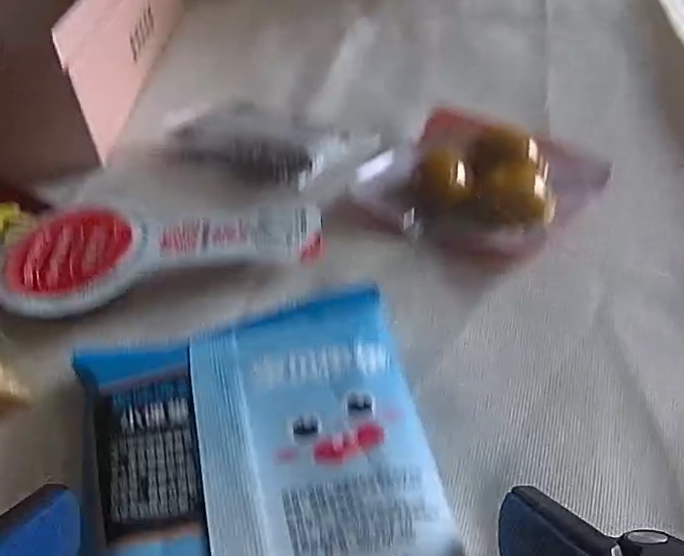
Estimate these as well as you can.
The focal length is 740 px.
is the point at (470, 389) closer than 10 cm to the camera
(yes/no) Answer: no
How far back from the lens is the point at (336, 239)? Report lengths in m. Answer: roughly 0.253 m
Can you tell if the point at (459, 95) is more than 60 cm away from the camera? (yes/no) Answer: no
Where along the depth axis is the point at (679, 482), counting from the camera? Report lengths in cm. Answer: roughly 16.3 cm
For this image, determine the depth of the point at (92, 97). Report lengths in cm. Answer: roughly 30.9 cm
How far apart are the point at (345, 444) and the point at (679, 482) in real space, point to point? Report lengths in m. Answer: roughly 0.083 m
